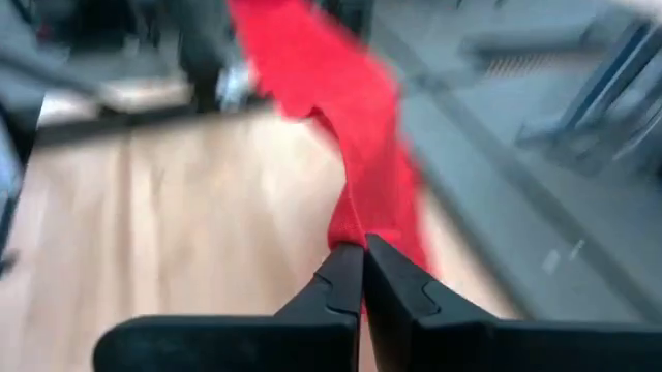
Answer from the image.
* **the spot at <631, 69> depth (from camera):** 2.11m
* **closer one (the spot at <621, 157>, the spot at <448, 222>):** the spot at <448, 222>
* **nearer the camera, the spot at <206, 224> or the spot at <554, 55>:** the spot at <206, 224>
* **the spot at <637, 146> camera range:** 2.24m
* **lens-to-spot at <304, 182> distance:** 0.65m
